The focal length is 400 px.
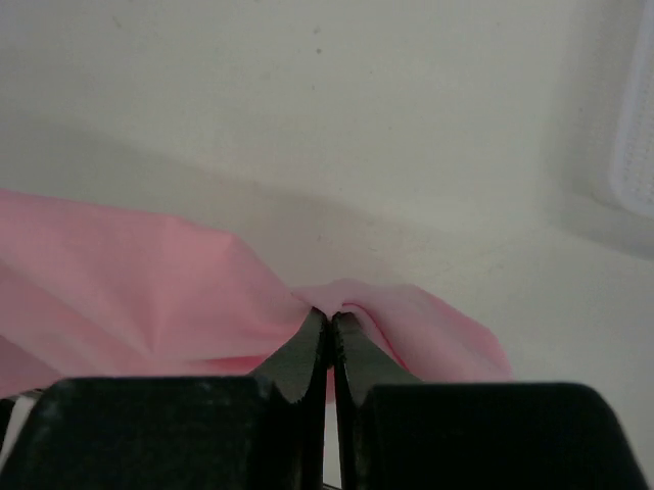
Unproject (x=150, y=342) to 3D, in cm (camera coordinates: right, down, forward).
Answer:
(-10.0, 4.9, 21.6)

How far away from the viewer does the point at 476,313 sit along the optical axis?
46.9 cm

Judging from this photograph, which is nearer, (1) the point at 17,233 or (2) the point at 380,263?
(1) the point at 17,233

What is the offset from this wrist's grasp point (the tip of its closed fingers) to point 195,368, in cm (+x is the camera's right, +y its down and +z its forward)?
(-7.3, 4.4, 6.4)

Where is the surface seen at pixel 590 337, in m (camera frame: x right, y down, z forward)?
(0.293, 0.099, 0.457)

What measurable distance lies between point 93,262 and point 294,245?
0.28 m

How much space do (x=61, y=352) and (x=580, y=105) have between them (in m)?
0.57

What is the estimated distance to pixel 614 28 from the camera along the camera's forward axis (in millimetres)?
487

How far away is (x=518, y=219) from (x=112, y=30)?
58.2 centimetres

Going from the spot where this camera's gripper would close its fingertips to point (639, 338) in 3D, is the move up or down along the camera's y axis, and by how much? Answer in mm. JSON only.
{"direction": "down", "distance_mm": 82}

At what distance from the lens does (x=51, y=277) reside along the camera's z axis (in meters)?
0.23

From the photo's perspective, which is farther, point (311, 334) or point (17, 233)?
point (17, 233)

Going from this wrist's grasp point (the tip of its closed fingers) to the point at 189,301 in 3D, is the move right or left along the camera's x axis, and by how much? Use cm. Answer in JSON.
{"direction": "left", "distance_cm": 7.7}

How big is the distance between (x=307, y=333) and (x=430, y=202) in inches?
15.83

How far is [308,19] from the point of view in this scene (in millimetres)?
516

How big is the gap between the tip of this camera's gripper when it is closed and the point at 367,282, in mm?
334

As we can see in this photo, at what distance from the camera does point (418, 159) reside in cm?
49.0

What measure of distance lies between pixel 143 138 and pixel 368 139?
11.42 inches

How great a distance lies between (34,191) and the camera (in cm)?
52.0

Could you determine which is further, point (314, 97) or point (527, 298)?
point (314, 97)

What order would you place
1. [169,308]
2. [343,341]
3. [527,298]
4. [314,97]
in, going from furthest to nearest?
[314,97] → [527,298] → [169,308] → [343,341]

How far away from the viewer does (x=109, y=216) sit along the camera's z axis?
0.23 metres

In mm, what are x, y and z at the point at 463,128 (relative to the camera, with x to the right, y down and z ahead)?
(157, -151, 490)

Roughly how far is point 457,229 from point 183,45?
42.6 cm

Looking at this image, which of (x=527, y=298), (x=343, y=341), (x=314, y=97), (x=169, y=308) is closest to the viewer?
(x=343, y=341)

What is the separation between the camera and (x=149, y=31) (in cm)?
53.0

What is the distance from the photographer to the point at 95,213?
230 mm
